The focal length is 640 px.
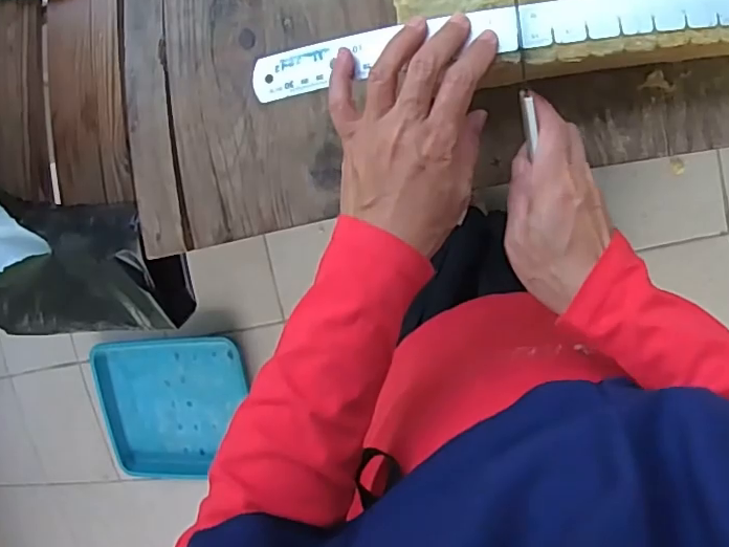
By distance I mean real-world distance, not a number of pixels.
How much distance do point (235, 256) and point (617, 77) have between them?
3.429ft

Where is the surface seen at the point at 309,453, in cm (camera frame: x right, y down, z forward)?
(-3.3, 9.3, 33.2)

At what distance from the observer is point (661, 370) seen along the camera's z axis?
321 mm

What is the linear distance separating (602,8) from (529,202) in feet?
0.40

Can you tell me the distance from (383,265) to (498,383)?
0.379 feet

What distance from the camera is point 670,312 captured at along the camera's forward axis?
1.070 ft

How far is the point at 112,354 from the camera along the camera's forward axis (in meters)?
1.37

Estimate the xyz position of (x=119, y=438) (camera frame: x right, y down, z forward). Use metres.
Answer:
(-0.607, 0.368, 1.413)

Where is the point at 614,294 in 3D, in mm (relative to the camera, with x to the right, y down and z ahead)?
(139, 12, 340)

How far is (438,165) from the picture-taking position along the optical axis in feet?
1.11

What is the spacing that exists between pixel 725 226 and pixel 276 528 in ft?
3.49

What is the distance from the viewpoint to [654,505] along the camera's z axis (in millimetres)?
224

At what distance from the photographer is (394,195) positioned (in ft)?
1.13

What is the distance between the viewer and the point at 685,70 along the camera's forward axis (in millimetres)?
385

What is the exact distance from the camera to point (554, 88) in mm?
410

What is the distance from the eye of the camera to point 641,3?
1.064 ft
